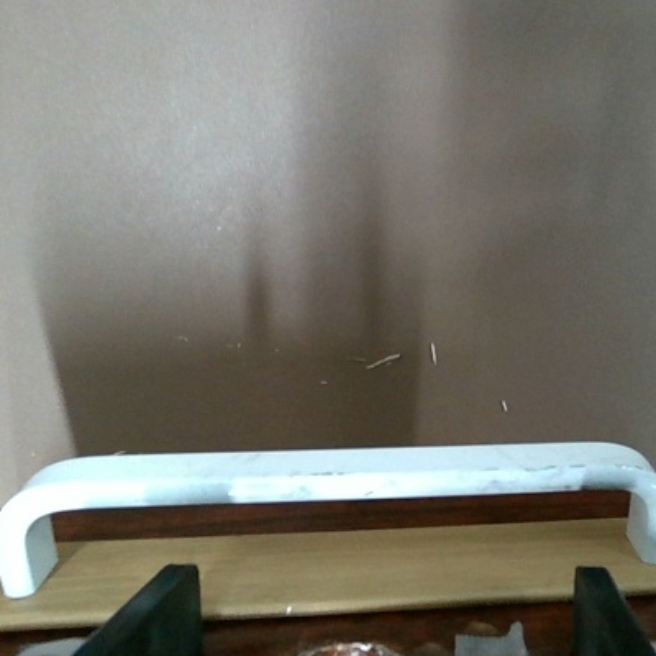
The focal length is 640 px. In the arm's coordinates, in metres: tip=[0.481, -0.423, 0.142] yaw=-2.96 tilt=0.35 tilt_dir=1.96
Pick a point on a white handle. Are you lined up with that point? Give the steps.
White handle: pixel (479, 469)
Spot straight below the gripper: (385, 581)
Gap right in the picture ≈ 0.025 m
Gap up in the picture ≈ 0.031 m
Picture right, in the arm's axes = (cos(yaw), sin(yaw)) = (cos(-2.96), sin(-2.96)) = (-0.984, -0.181)
Picture up, in the arm's axes = (-sin(yaw), cos(yaw)) = (0.181, -0.984)
Move = gap right · picture right + gap up · picture up = 0.025 · (-0.984, -0.181) + 0.031 · (0.181, -0.984) = (-0.019, -0.035) m
Target = tip + move = (0.481, -0.423) + (-0.019, -0.035) = (0.462, -0.458) m
Distance to move = √((-0.019)² + (-0.035)²) = 0.040 m
Lined up (within 0.02 m)? 0.040 ≥ 0.02, so no
